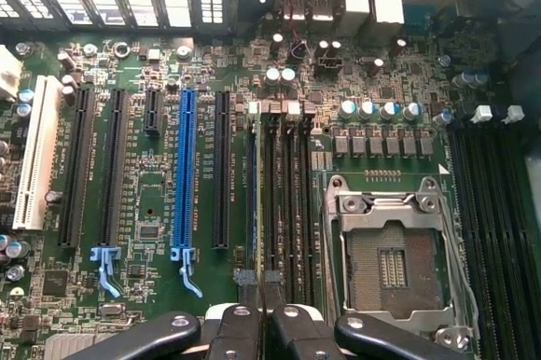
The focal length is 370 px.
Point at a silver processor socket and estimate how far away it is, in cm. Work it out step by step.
Location: (393, 262)
Opposite edges: (324, 261), (461, 263)
Span in the image = sqrt((461 - 324)^2 + (263 - 261)^2) = 137 px
Real span ≈ 7.8 cm
Depth = focal length * real span / span in the image = 370 * 7.8 / 137 = 21.1 cm
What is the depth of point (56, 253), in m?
0.20
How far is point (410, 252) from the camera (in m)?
0.21
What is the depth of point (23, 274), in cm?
19.5
